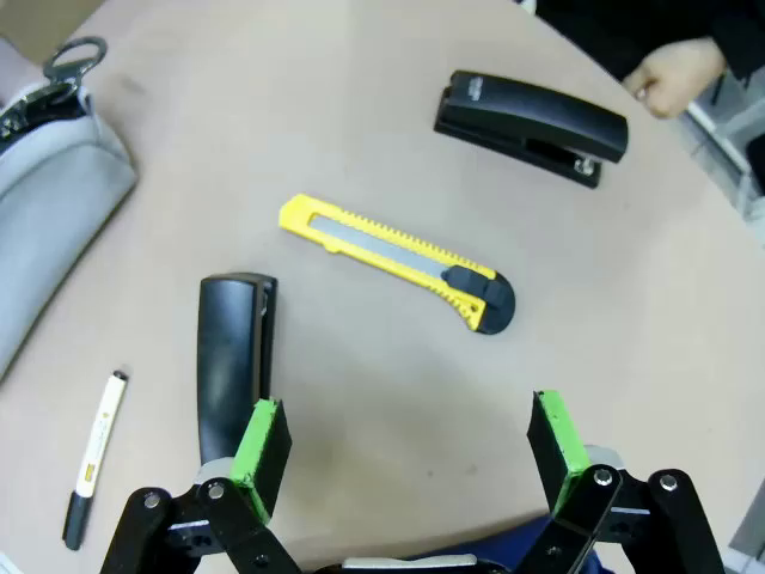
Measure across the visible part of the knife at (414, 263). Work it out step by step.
True size: about 14.4 cm
Edge pixels: (292, 197), (512, 316)
Size in pixels = sqrt((512 - 292)^2 + (316 - 197)^2) = 250 px
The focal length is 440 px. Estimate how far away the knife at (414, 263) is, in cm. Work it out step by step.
Distance = focal length * true size / size in pixels = 440 * 14.4 / 250 = 25.3 cm
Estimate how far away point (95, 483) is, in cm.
21.7
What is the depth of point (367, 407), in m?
0.241
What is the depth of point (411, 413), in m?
0.243
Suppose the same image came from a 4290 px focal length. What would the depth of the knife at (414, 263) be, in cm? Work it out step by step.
Distance = focal length * true size / size in pixels = 4290 * 14.4 / 250 = 247.1 cm
